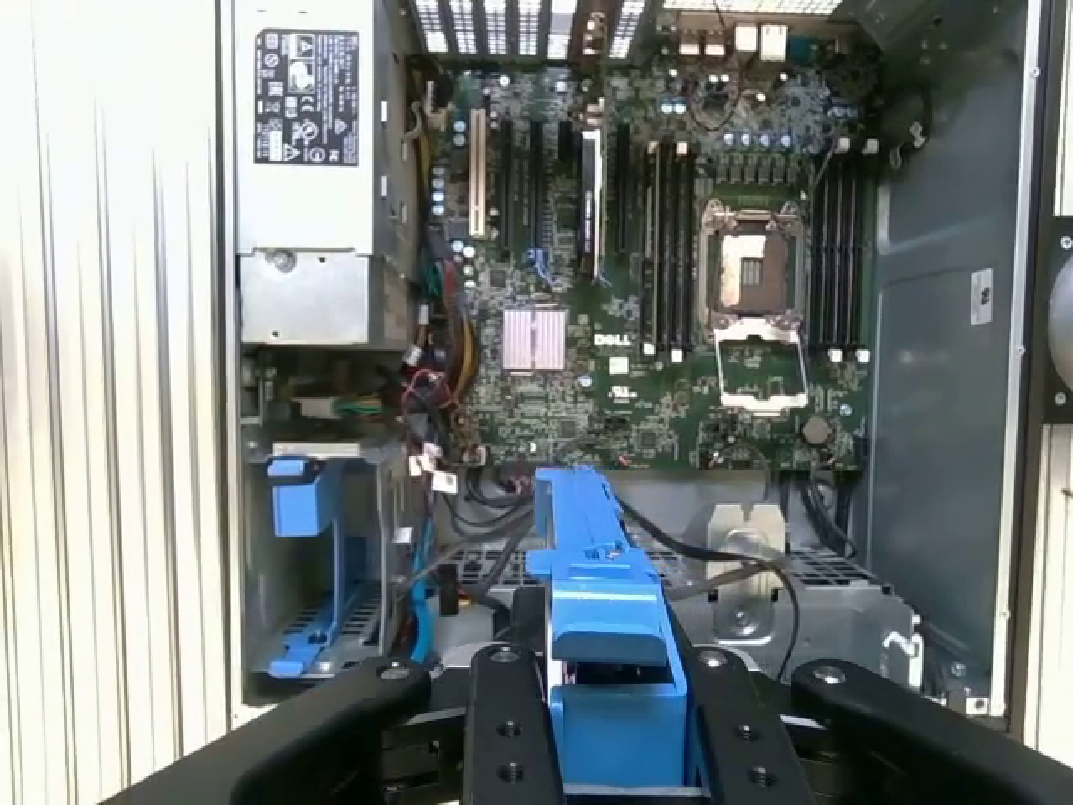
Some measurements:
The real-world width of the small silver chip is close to 4.4 centimeters.
